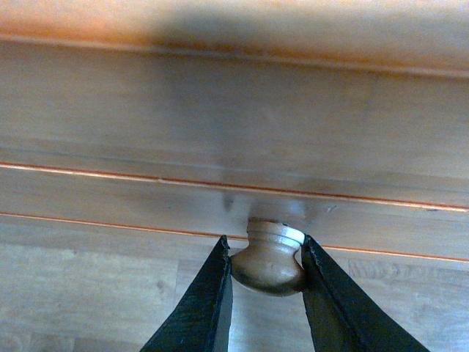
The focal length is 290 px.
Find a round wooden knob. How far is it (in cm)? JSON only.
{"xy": [266, 267], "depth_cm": 8.4}
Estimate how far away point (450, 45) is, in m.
0.033
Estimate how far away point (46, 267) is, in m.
0.404
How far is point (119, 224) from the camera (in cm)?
11.2
